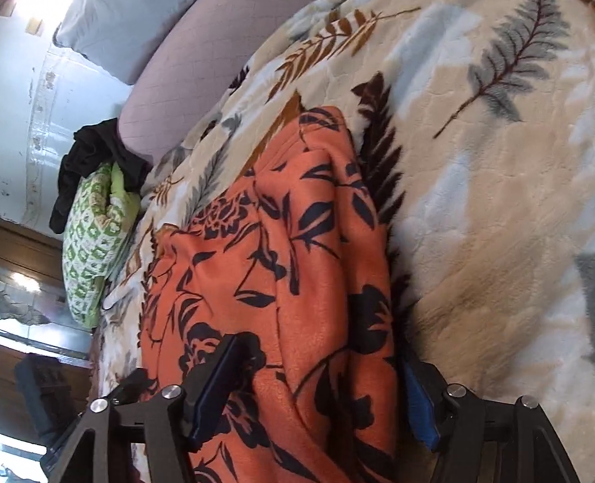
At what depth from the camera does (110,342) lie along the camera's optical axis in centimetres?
53.4

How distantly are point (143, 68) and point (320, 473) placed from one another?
2.339 ft

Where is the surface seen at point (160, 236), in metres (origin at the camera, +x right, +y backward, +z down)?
(-0.150, -0.267, -0.008)

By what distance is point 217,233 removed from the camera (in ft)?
0.60

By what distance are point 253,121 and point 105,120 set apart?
0.53 m

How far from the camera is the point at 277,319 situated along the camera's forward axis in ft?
0.33

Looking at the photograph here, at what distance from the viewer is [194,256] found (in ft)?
0.56

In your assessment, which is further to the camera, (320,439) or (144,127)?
(144,127)

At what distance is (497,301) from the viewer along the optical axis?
0.08 m

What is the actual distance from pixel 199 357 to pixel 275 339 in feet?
0.17

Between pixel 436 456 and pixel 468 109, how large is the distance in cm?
17.3

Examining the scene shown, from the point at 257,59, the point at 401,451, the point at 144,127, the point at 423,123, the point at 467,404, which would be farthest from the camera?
the point at 144,127

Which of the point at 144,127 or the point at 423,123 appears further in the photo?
the point at 144,127

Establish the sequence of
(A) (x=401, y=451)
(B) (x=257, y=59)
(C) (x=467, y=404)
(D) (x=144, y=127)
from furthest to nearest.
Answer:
1. (D) (x=144, y=127)
2. (B) (x=257, y=59)
3. (A) (x=401, y=451)
4. (C) (x=467, y=404)

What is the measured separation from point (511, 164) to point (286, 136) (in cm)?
12.8

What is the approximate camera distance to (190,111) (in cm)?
42.8

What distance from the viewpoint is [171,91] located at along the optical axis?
402 mm

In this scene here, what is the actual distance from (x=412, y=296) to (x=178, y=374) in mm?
140

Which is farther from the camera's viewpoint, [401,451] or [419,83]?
[419,83]

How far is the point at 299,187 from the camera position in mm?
121

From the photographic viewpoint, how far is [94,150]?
0.51 m

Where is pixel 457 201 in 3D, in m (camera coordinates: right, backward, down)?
(0.073, -0.108, -0.020)

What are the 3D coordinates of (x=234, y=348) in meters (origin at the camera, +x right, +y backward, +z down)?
(-0.026, -0.099, 0.042)
